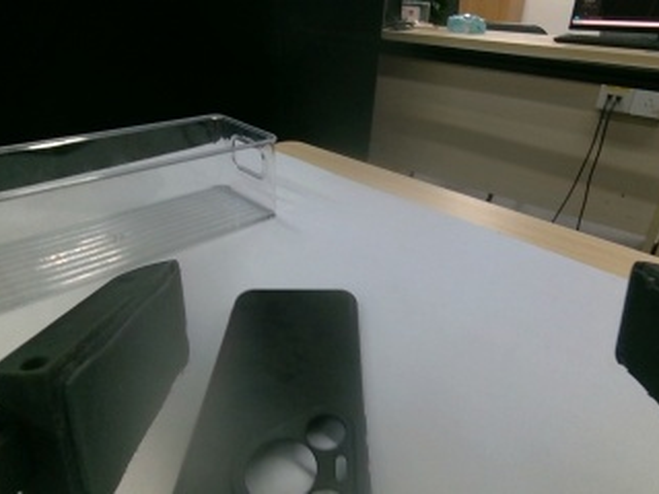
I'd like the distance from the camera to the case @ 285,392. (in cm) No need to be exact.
22 cm.

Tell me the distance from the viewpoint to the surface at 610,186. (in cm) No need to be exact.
131 cm.

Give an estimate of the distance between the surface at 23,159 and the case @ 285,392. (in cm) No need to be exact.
28 cm.

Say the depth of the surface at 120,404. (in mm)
69 mm.

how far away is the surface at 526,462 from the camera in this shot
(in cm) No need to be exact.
19 cm.

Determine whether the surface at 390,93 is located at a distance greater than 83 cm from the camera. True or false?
True.

